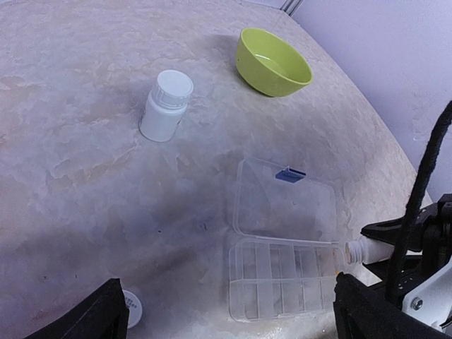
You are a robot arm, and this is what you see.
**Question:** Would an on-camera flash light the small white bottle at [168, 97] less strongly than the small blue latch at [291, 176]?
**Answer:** no

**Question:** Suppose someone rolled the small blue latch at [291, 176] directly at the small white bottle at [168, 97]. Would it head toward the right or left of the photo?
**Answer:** left

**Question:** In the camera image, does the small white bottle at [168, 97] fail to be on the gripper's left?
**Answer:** no

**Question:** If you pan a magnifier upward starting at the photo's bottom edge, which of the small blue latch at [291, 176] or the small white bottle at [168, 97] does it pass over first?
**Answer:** the small blue latch

